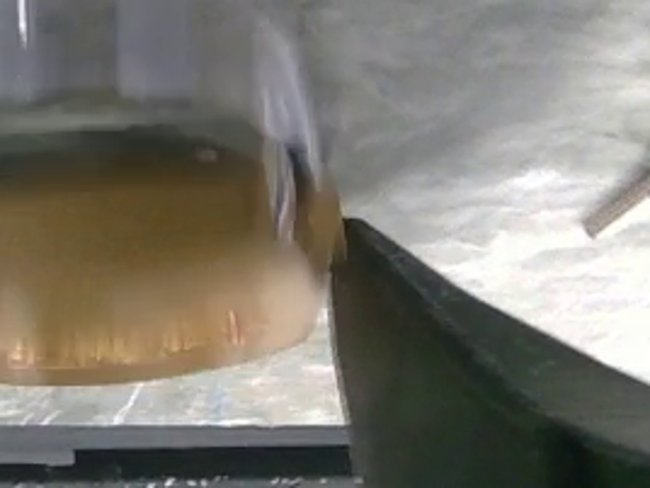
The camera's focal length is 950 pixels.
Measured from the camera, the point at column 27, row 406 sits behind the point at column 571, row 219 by 4.0 cm.
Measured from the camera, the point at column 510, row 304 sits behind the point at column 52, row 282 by 8.6 cm.
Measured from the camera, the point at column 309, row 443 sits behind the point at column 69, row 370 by 15.4 cm.
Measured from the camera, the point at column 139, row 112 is 12.9 cm away.
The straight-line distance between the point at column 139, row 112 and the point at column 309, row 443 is 17.1 cm.
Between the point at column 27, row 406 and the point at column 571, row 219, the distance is 12.6 cm.
